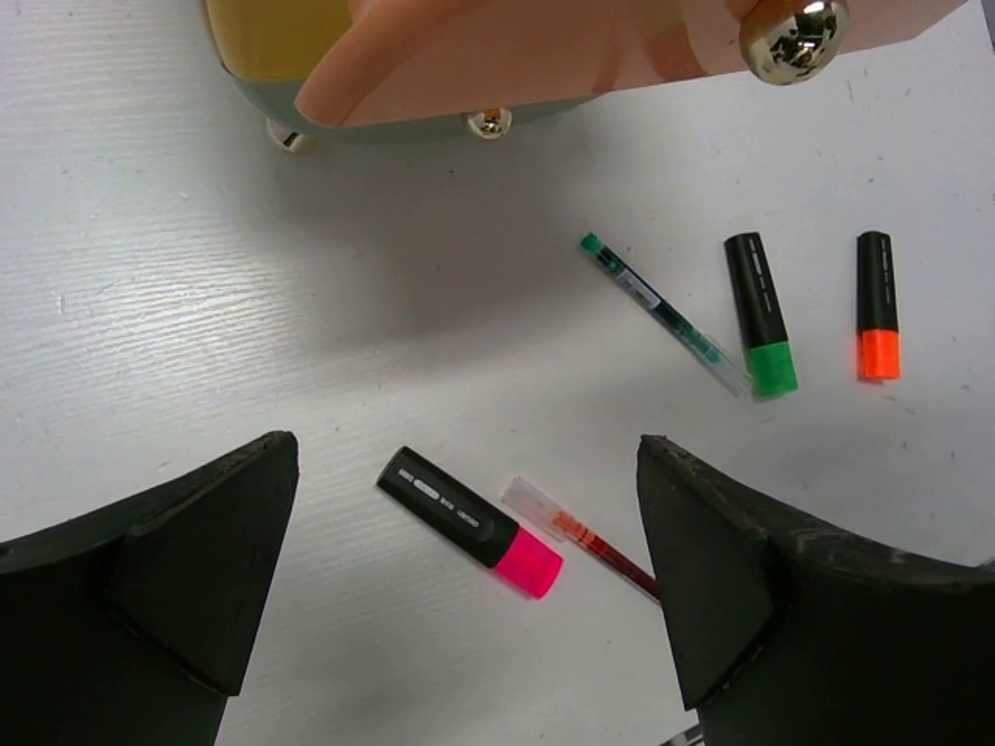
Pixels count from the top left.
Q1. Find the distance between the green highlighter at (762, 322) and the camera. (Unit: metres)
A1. Roughly 0.381 metres.

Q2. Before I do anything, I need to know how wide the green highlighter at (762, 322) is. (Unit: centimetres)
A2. Approximately 2.4 centimetres.

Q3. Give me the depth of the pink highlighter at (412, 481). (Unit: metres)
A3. Its depth is about 0.299 metres.

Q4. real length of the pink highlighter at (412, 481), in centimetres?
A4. Around 10.5 centimetres long.

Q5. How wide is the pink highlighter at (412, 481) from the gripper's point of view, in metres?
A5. Probably around 0.026 metres.

